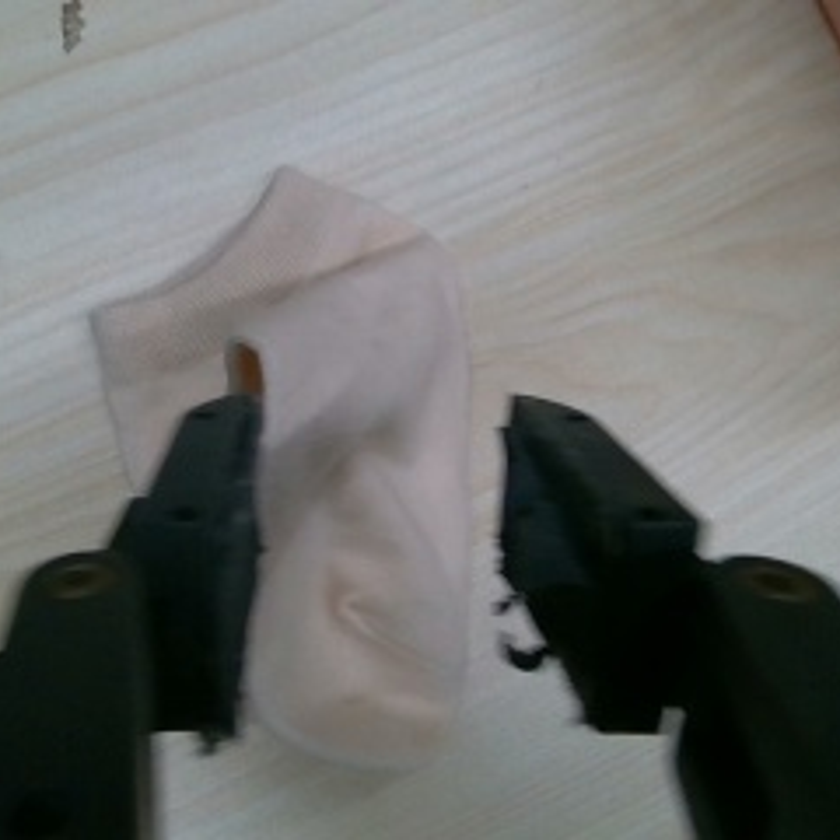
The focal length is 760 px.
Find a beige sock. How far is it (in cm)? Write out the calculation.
Pixel: (372, 523)
Endpoints: (281, 173), (281, 733)
Size in pixels = 733 - 173 = 560 px
Physical size ~ 13.3 cm
Depth = focal length * physical size / size in pixels = 760 * 13.3 / 560 = 18.1 cm
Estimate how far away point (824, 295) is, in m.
0.19
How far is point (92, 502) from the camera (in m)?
0.18
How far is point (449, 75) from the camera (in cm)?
19.4
